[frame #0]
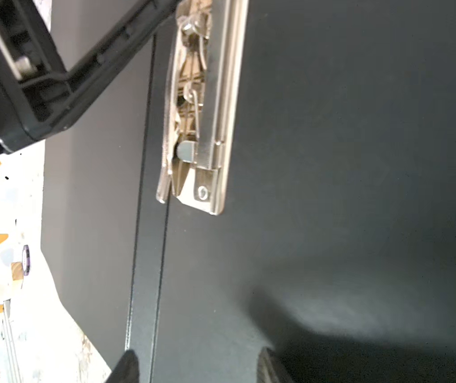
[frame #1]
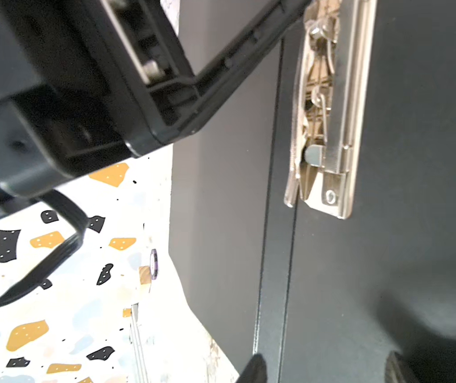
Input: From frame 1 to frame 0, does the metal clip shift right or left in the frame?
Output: Left
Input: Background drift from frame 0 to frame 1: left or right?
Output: Right
